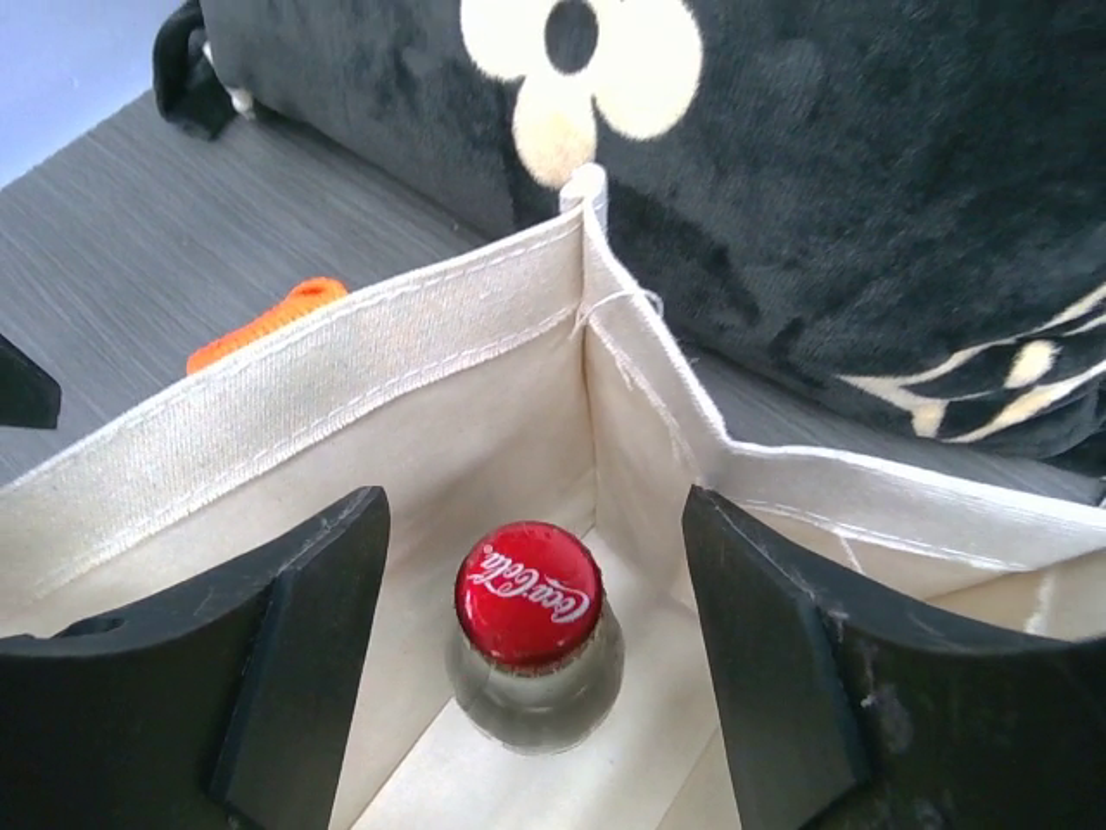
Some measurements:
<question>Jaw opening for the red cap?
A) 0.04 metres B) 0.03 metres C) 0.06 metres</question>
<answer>B</answer>
